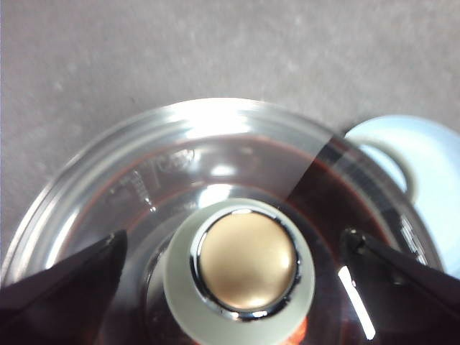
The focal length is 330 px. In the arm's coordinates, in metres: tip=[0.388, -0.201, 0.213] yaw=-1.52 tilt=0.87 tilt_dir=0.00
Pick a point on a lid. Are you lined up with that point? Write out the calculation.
Lid: pixel (190, 170)
Spot straight below the gripper: (234, 241)
Gap right in the picture ≈ -0.029 m
Gap up in the picture ≈ 0.084 m
Picture right, in the arm's axes = (cos(yaw), sin(yaw)) = (cos(-1.52), sin(-1.52)) = (0.051, -0.999)
Picture up, in the arm's axes = (-sin(yaw), cos(yaw)) = (0.999, 0.051)
Move = gap right × picture right + gap up × picture up = -0.029 × (0.051, -0.999) + 0.084 × (0.999, 0.051) = (0.082, 0.033) m
Target = tip + move = (0.388, -0.201) + (0.082, 0.033) = (0.470, -0.168) m
Length of the move = √(0.082² + 0.033²) = 0.088 m
Lined up (within 0.02 m)? 0.088 ≥ 0.02, so no
